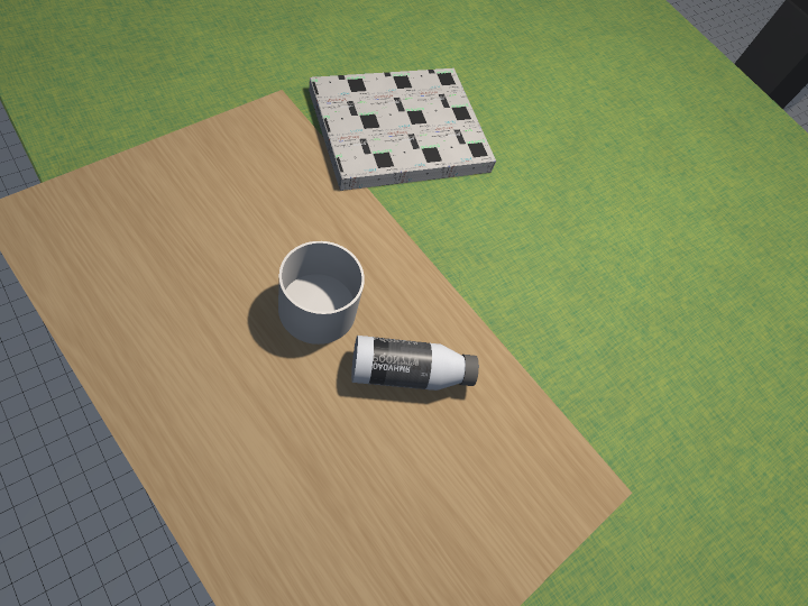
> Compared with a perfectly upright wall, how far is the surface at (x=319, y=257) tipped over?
0°.
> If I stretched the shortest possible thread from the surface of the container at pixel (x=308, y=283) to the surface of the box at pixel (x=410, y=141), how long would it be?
0.115 m.
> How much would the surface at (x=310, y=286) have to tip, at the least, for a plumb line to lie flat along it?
90°.
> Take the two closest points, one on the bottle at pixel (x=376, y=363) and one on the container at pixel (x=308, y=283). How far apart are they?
0.015 m.
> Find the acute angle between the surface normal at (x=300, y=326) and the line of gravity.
90°.
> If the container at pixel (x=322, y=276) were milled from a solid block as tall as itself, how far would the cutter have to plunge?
0.058 m.
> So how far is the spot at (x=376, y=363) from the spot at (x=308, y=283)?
0.123 m.
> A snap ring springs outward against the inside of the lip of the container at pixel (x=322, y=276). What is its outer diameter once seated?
0.074 m.
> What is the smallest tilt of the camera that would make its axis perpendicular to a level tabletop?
31°.
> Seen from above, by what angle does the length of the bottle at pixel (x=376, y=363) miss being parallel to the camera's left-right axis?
2°.
